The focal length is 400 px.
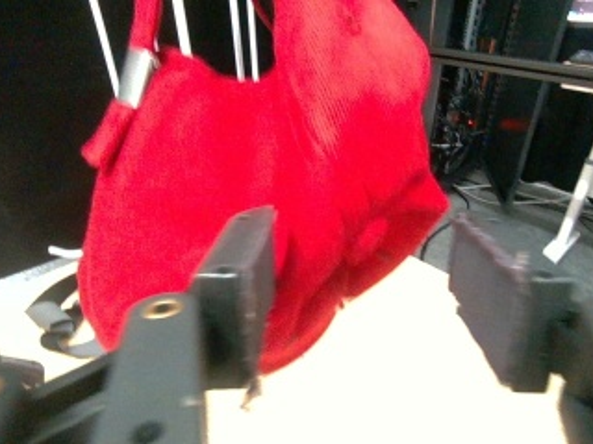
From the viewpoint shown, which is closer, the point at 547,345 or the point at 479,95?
the point at 547,345

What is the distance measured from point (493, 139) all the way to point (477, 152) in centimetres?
14.4

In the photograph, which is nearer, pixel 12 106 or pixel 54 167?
pixel 12 106

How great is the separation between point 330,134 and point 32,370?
39.1 centimetres

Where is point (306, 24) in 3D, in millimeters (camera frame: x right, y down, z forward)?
(3, -59, 119)

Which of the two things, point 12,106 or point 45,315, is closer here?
point 45,315

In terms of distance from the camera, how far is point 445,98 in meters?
1.880

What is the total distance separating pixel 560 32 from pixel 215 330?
1603mm

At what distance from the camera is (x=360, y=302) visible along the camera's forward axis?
0.531 meters

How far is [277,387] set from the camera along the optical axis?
1.401ft

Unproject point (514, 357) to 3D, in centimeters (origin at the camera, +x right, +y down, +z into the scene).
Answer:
(4.2, 2.6, 7.4)

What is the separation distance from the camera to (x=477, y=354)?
45.2cm

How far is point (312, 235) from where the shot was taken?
10.8 cm

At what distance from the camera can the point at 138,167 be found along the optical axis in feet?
0.389

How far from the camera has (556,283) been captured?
2.68 inches

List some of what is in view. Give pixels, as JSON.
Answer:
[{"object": "cap", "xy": [264, 185]}]

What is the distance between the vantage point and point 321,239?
107mm

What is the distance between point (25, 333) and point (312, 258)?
0.527m
